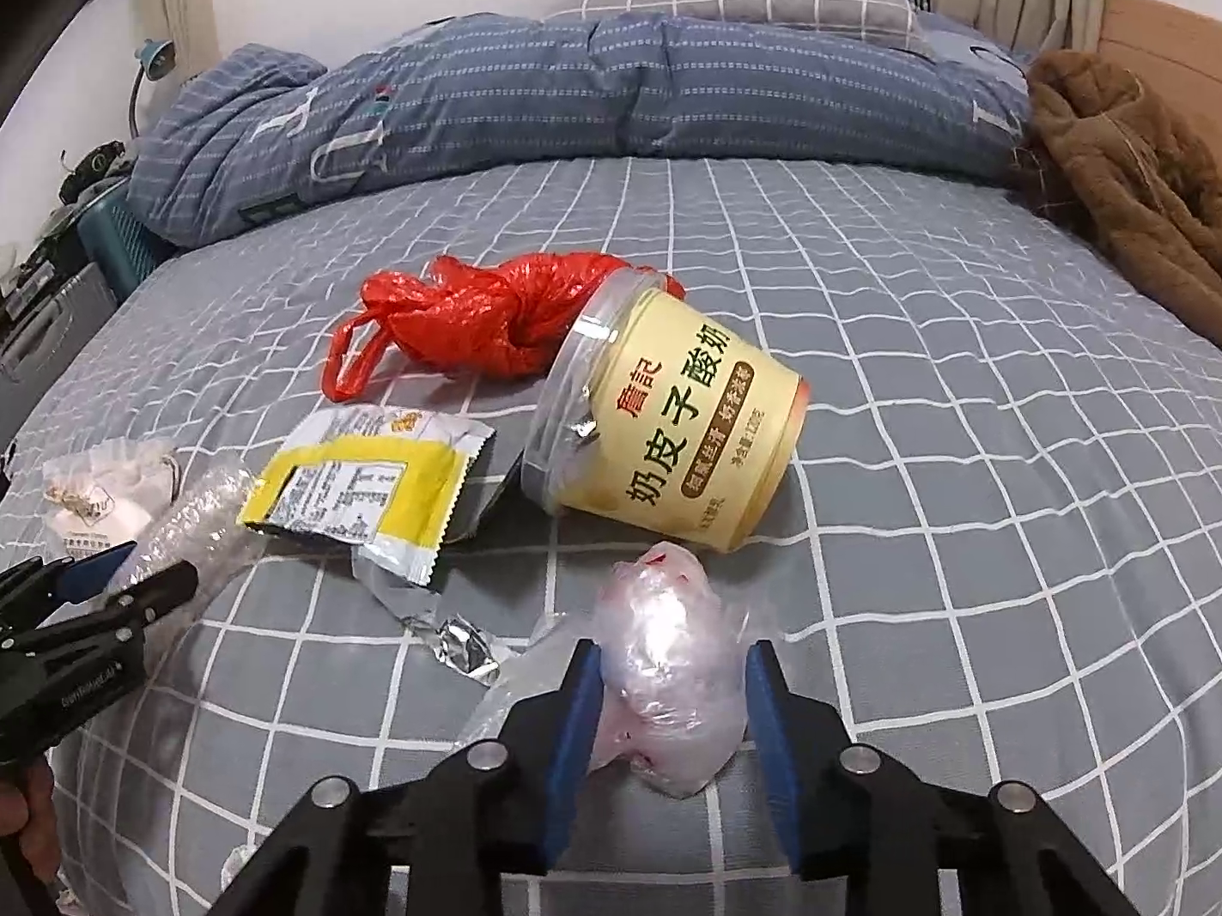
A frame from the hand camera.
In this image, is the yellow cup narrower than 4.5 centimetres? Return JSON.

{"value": false}

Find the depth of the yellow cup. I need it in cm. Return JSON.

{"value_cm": 14.0}

